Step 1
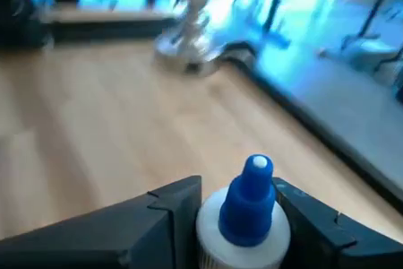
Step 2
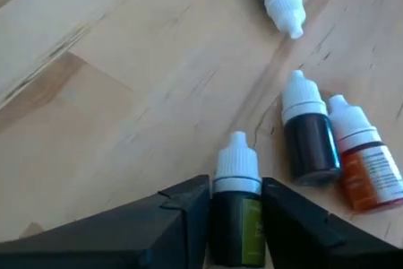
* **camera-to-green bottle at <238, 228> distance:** 8.6 centimeters
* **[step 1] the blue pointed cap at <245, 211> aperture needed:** 1.2 centimeters
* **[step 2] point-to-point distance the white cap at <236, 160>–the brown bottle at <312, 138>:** 2.8 centimeters
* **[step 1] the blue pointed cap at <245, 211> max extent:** 2.3 centimeters
